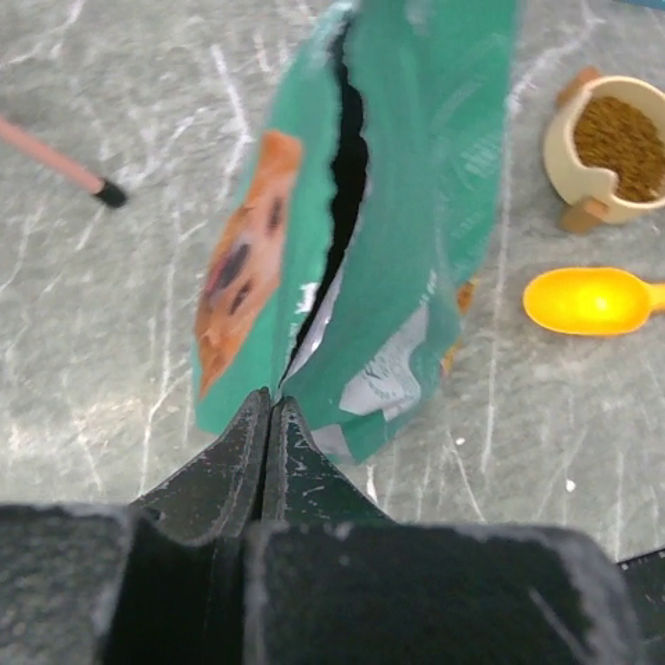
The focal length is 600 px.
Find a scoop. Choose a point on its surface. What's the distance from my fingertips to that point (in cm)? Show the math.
Where the fingertips would meet: pixel (276, 406), depth: about 14.9 cm
Scoop: pixel (581, 301), depth: about 50.0 cm
Forward = object depth - fingertip depth = 50.0 - 14.9 = 35.1 cm
Right of the fingertips: about 24.2 cm
Down from the fingertips: about -4.7 cm
Distance = sqrt(forward^2 + right^2 + down^2) = sqrt(35.1^2 + 24.2^2 + (-4.7)^2) = 42.9 cm
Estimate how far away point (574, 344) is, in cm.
54.4
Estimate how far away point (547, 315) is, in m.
0.491
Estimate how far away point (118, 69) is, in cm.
53.2
